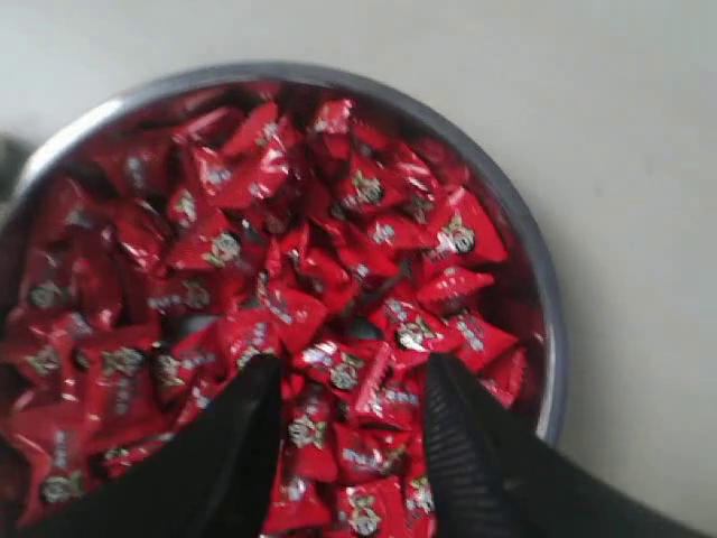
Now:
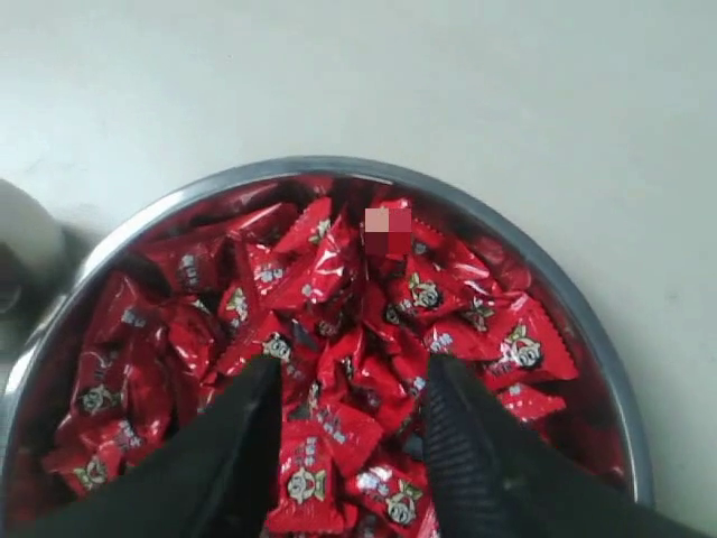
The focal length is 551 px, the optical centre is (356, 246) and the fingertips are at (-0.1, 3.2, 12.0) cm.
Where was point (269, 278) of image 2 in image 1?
[216, 180]
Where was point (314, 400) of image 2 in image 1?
[262, 288]
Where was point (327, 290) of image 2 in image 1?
[274, 189]
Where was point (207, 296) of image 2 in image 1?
[155, 197]
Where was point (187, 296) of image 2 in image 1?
[134, 198]
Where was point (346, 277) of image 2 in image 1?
[292, 177]
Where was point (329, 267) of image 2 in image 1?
[275, 168]
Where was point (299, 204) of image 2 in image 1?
[244, 108]
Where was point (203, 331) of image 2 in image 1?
[151, 230]
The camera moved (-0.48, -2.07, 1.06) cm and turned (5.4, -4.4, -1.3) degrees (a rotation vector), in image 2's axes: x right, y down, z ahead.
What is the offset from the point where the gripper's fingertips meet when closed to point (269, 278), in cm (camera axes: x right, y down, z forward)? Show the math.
Same point in image 1: (216, 180)
Lens distortion: small
Corrected for the turn = (216, 180) rotated by (-5.4, 4.4, 1.3) degrees = (262, 230)
Shift in y = 230 - 278 = -48 px
Pixels from centre = 230 - 246 = -16 px
Depth = (focal length * move down - pixels from centre * move ahead) / shift = (551 * (-2.07) - (-16) * 1.06) / (-48) = (-1140.57 - (-16.96)) / (-48) = -1123.61 / (-48) = 23.4 cm
Right of the camera = (x - centre x) * depth / focal length = (269 - 356) * 23.4 / 551 = -3.7 cm
Down from the camera = (y - centre y) * depth / focal length = (278 - 246) * 23.4 / 551 = 1.4 cm
From the fingertips = (right, down, depth) - fingertips = (-3.7, 1.4, 23.4) - (-0.1, 3.2, 12.0) = (-3.6, -1.8, 11.4) cm
Between the fingers? no
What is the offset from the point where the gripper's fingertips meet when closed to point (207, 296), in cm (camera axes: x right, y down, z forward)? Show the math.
Same point in image 1: (155, 197)
Lens distortion: small
Corrected for the turn = (155, 197) rotated by (-5.4, 4.4, 1.3) degrees = (203, 246)
Shift in y = 246 - 296 = -50 px
Pixels from centre = 246 - 246 = 0 px
Depth = (focal length * move down - pixels from centre * move ahead) / shift = (551 * (-2.07) - 0 * 1.06) / (-50) = (-1140.57 - 0) / (-50) = -1140.57 / (-50) = 22.8 cm
Right of the camera = (x - centre x) * depth / focal length = (207 - 356) * 22.8 / 551 = -6.2 cm
Down from the camera = (y - centre y) * depth / focal length = (296 - 246) * 22.8 / 551 = 2.1 cm
From the fingertips = (right, down, depth) - fingertips = (-6.2, 2.1, 22.8) - (-0.1, 3.2, 12.0) = (-6.1, -1.1, 10.8) cm
Between the fingers? no
